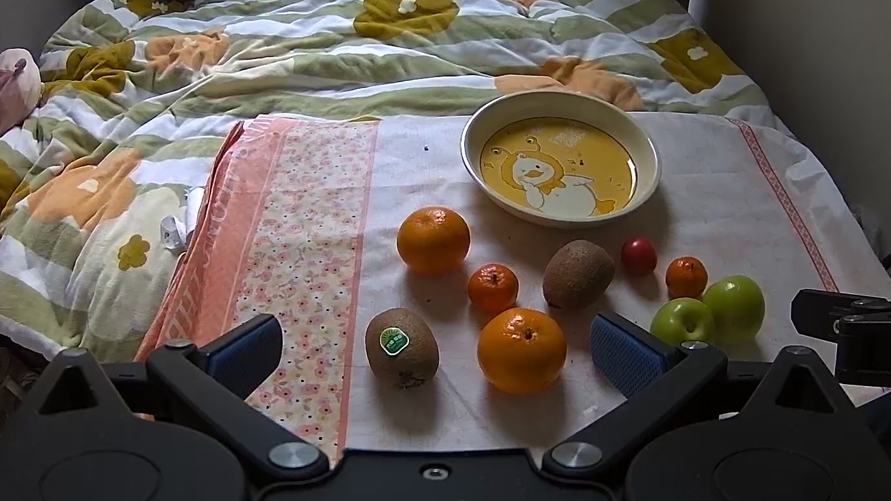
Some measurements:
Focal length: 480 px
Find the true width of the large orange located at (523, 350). 60 mm.
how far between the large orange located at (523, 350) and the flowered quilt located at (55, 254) 803 mm.
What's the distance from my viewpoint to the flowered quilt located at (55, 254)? 646 mm.
